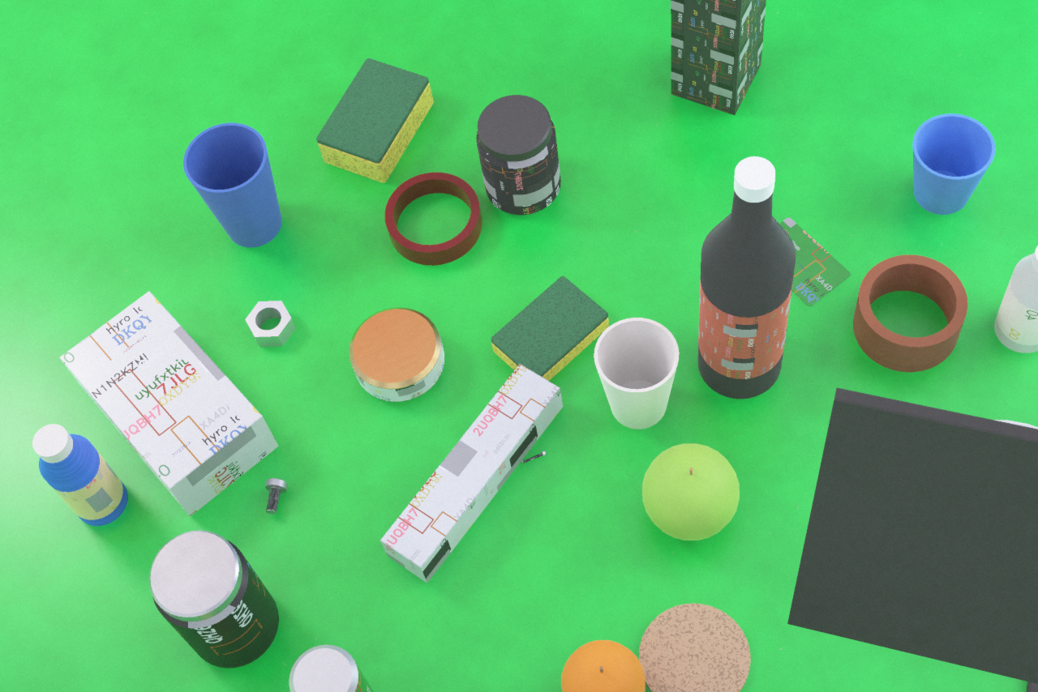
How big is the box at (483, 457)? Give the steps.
Physical span ≈ 20.8 cm
Edges: (401, 565), (544, 378)
Span in pixels = √((544 − 401)² + (565 − 378)²) = 235 px
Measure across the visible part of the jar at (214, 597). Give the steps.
Physical span ≈ 7.6 cm
Edges: (176, 631), (251, 566)
Span in pixels = √((251 − 176)² + (631 − 566)²) = 99 px
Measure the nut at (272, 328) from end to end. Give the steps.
Physical span ≈ 4.8 cm
Edges: (259, 302), (282, 345)
Span in pixels = √((282 − 259)² + (345 − 302)²) = 49 px
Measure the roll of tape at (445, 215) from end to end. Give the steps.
Physical span ≈ 9.1 cm
Edges: (388, 230), (479, 207)
Span in pixels = √((479 − 388)² + (230 − 207)²) = 94 px
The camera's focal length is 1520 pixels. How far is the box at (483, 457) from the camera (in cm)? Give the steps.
Depth = focal length × physical span ÷ span in pixels = 1520 × 20.8 ÷ 235 = 134.5 cm
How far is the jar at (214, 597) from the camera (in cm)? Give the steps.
Depth = focal length × physical span ÷ span in pixels = 1520 × 7.6 ÷ 99 = 116.7 cm
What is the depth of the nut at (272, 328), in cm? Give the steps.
Depth = focal length × physical span ÷ span in pixels = 1520 × 4.8 ÷ 49 = 148.9 cm
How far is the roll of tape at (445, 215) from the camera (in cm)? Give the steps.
Depth = focal length × physical span ÷ span in pixels = 1520 × 9.1 ÷ 94 = 147.1 cm
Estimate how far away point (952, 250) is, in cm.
143.1
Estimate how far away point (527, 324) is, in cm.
140.5
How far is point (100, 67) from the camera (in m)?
1.63
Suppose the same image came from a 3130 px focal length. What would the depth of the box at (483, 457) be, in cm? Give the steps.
Depth = focal length × physical span ÷ span in pixels = 3130 × 20.8 ÷ 235 = 277.0 cm
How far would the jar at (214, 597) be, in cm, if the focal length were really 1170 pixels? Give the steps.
Depth = focal length × physical span ÷ span in pixels = 1170 × 7.6 ÷ 99 = 89.8 cm
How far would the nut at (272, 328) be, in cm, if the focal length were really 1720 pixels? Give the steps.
Depth = focal length × physical span ÷ span in pixels = 1720 × 4.8 ÷ 49 = 168.5 cm
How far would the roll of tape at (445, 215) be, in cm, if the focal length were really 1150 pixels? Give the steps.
Depth = focal length × physical span ÷ span in pixels = 1150 × 9.1 ÷ 94 = 111.3 cm
